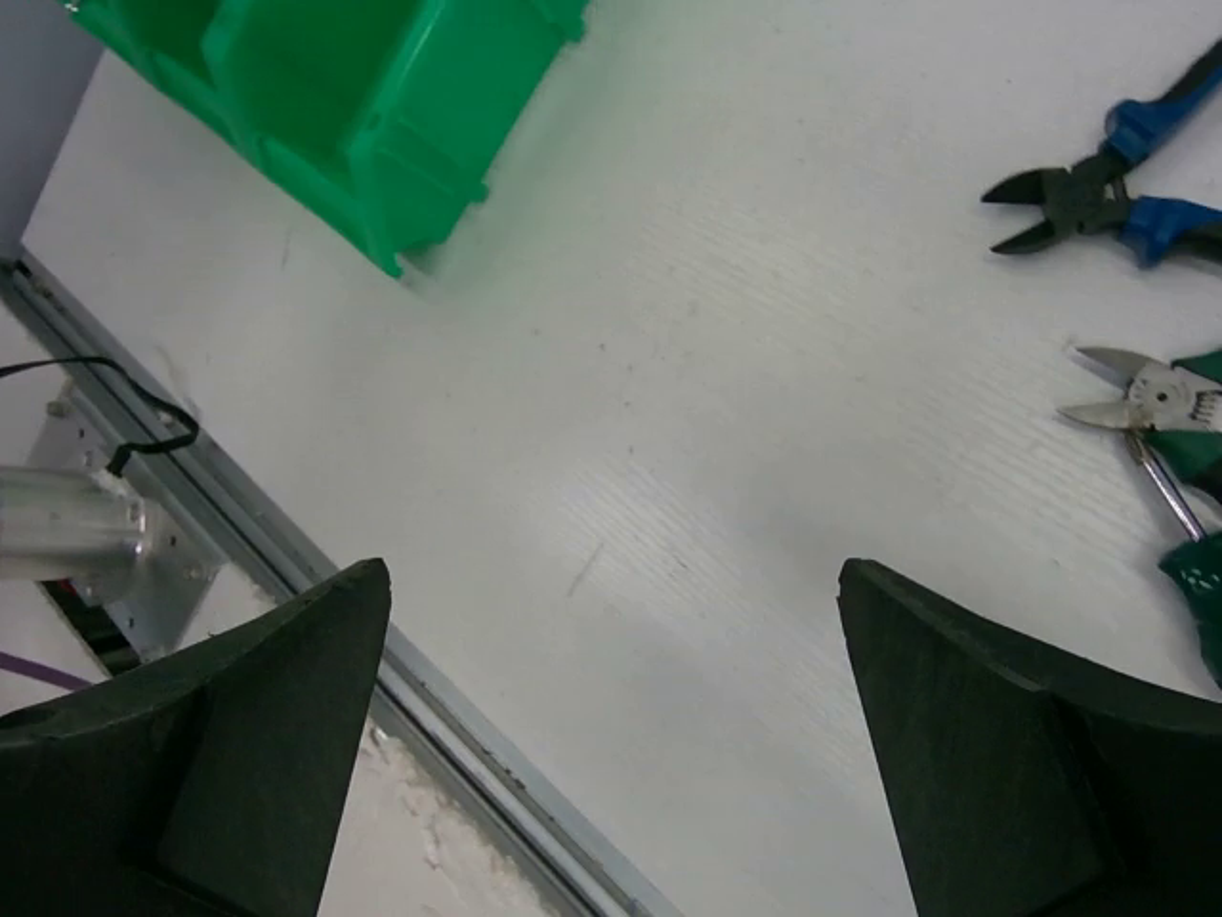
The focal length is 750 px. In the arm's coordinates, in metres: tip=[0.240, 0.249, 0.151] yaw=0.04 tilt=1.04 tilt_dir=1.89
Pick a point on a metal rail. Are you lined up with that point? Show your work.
Metal rail: pixel (231, 509)
Going straight down, the gripper lands at: (794, 573)
Error right in the picture ≈ -0.321 m
Error up in the picture ≈ 0.038 m
Picture right, in the arm's axes = (cos(yaw), sin(yaw)) = (cos(0.04), sin(0.04)) = (0.999, 0.040)
Picture up, in the arm's axes = (-sin(yaw), cos(yaw)) = (-0.040, 0.999)
Move = error right × picture right + error up × picture up = -0.321 × (0.999, 0.040) + 0.038 × (-0.040, 0.999) = (-0.322, 0.025) m
Target = tip + move = (0.240, 0.249) + (-0.322, 0.025) = (-0.082, 0.274) m
Length of the move = √((-0.322)² + 0.025²) = 0.323 m
Lined up (within 0.02 m)? 0.323 ≥ 0.02, so no
